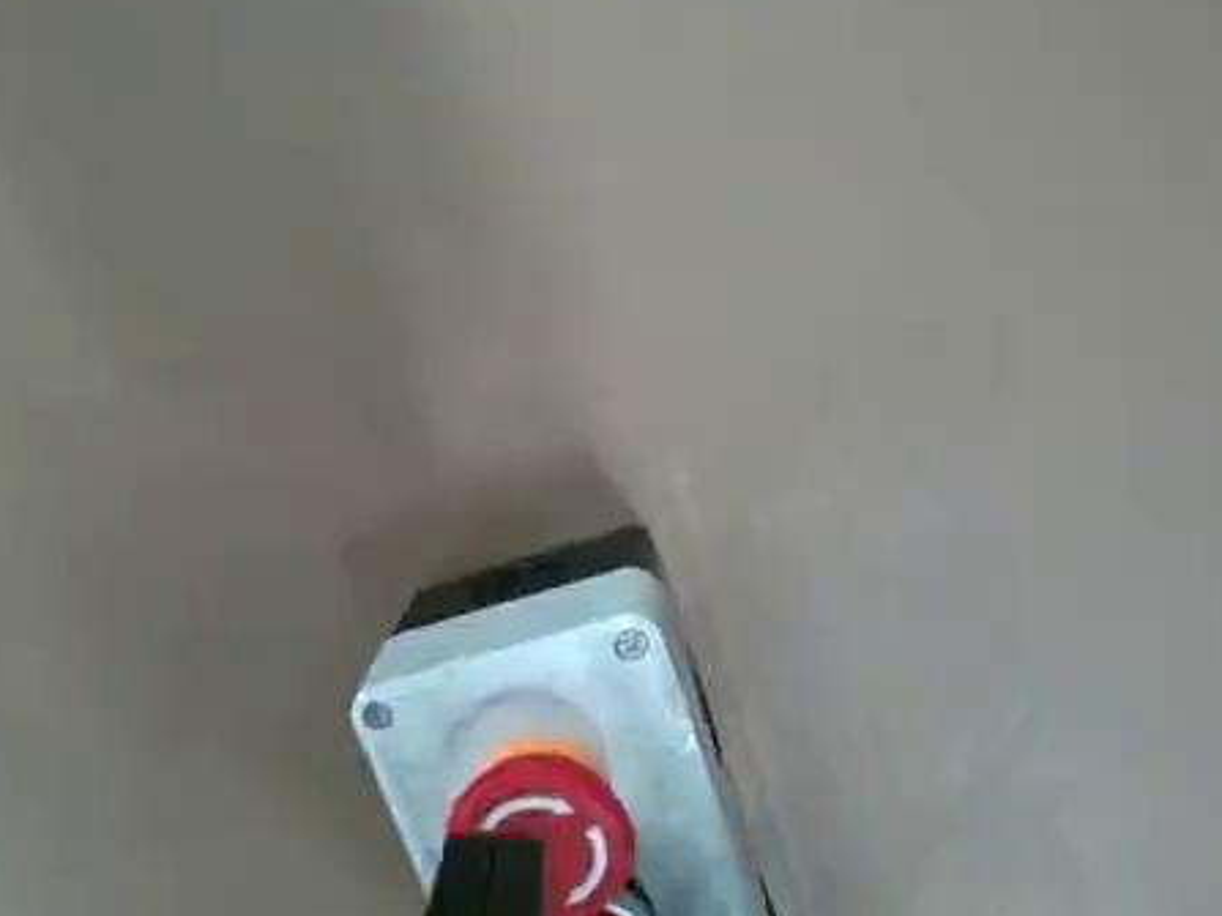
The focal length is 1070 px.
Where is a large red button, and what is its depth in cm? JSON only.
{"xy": [537, 794], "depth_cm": 21.1}
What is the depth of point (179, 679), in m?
0.304
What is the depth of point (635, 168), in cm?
25.3
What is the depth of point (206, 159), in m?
0.259
